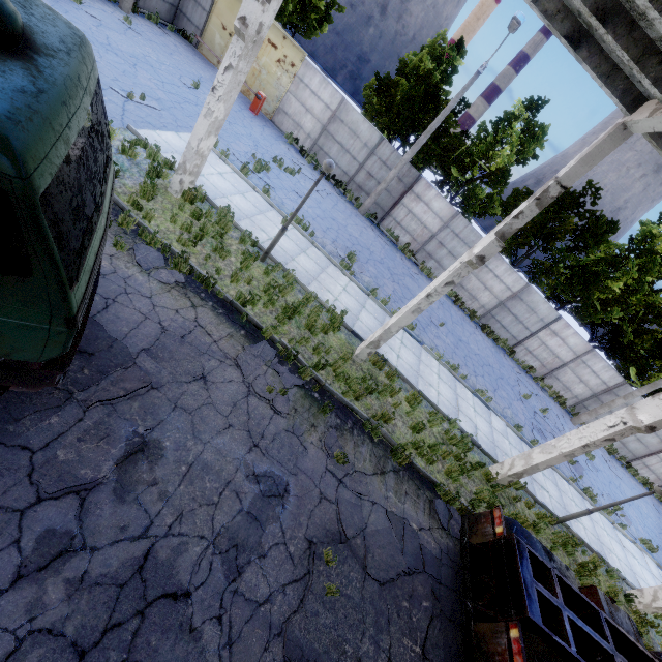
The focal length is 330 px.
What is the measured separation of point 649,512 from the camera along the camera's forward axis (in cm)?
1983

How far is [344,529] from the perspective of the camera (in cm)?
606

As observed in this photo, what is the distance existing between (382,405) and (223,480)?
16.7 ft

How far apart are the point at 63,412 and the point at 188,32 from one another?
947 inches

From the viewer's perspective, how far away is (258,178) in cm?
1359

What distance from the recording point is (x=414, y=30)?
67062 millimetres

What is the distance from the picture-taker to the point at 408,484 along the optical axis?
26.2 feet

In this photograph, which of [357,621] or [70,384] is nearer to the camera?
[70,384]

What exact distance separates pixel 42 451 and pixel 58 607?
67.6 inches

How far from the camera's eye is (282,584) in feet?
16.1

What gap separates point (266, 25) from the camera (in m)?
7.14

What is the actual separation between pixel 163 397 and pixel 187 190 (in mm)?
6503

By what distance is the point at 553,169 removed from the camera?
243 ft

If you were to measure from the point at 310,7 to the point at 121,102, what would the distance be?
26290 mm

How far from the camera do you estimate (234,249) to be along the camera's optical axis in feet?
30.9

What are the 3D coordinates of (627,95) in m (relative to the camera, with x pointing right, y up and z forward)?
(5.27, 4.19, 5.89)

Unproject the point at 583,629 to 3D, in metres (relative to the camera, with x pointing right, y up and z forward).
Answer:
(4.64, -5.47, 6.07)

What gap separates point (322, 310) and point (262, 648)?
733 cm

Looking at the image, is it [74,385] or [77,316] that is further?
[74,385]

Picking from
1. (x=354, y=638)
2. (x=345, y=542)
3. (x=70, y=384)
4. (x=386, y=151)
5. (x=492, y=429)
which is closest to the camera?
(x=70, y=384)

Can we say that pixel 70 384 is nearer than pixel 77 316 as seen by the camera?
No

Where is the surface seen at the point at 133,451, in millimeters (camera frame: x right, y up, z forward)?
(-2837, -1735, 4766)

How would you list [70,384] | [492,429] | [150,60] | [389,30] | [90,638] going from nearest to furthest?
[90,638]
[70,384]
[492,429]
[150,60]
[389,30]
